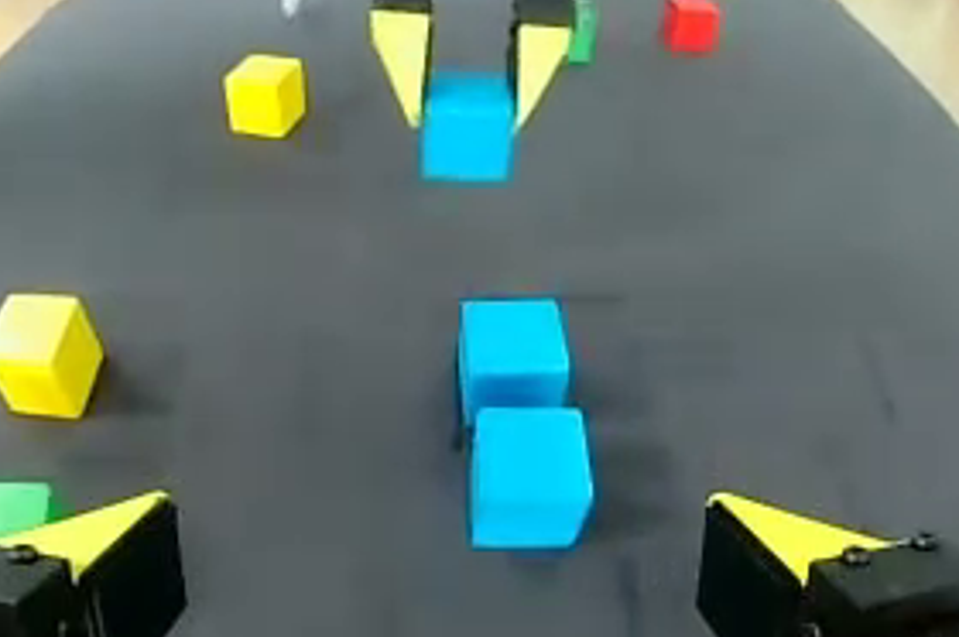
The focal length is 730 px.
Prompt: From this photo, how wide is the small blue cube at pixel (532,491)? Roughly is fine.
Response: 3 cm wide.

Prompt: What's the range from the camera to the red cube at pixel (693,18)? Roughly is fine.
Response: 45 cm or so.

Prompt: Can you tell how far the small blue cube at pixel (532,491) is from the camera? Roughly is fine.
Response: Estimated at 18 cm.

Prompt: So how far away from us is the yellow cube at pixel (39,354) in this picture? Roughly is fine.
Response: The camera is 20 cm from the yellow cube at pixel (39,354).

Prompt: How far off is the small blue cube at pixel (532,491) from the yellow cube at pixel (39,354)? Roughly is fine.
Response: roughly 16 cm

